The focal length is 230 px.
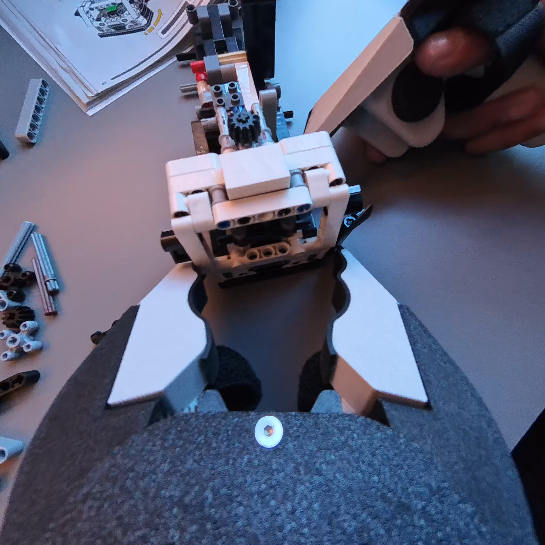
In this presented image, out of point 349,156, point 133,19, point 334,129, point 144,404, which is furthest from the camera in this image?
point 133,19

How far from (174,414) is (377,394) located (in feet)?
0.18

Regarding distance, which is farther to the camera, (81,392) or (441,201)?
(441,201)

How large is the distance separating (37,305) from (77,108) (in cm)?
15.2

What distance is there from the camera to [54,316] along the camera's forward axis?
140mm

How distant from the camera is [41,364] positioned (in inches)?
5.27

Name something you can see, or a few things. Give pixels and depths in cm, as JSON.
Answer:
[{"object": "lego model", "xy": [253, 171], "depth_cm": 8.4}, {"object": "grey beam", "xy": [32, 112], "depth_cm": 16.7}, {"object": "open instruction booklet", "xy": [103, 44], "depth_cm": 18.8}]

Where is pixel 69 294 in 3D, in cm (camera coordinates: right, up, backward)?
(-12.8, -1.4, -14.4)

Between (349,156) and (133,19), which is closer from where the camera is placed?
(349,156)

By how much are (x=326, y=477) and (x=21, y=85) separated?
31.3 cm

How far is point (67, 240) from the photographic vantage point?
0.499 feet

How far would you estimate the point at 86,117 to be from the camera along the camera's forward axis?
0.17 m

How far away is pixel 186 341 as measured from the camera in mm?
75

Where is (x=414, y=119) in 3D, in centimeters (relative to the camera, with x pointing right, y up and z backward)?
(7.5, 8.0, -12.0)

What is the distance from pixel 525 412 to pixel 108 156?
12.30 inches

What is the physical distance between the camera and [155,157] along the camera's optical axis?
167 mm

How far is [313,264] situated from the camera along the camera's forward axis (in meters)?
0.15

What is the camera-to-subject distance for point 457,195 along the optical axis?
162 millimetres
